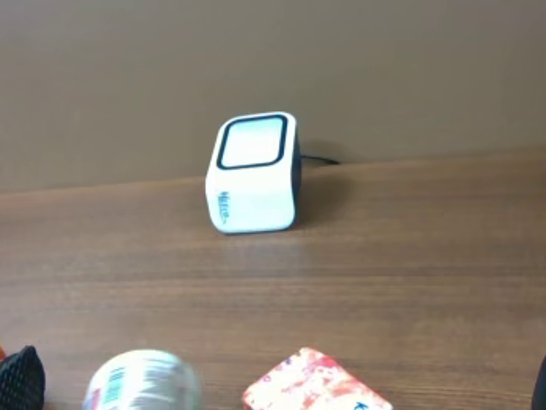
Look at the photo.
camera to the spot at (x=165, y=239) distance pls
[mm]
Around 545 millimetres.
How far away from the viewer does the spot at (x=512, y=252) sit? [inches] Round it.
The camera is 16 inches from the spot at (x=512, y=252).
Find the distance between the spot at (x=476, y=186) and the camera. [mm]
Somewhere near 514 millimetres.
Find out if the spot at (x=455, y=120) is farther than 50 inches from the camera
no
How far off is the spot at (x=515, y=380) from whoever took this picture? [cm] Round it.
It's 30 centimetres away.
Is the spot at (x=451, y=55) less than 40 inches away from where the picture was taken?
yes
